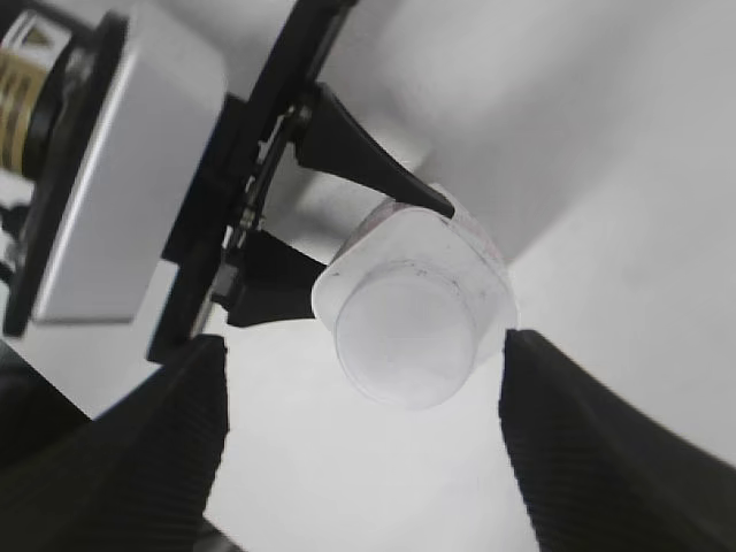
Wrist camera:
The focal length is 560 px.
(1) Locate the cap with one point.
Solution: x=405, y=334
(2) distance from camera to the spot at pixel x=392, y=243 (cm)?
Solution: Approximately 18.1 cm.
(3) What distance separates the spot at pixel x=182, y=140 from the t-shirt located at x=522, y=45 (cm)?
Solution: I don't see any t-shirt in this image.
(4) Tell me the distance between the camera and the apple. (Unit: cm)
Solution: I don't see an apple.
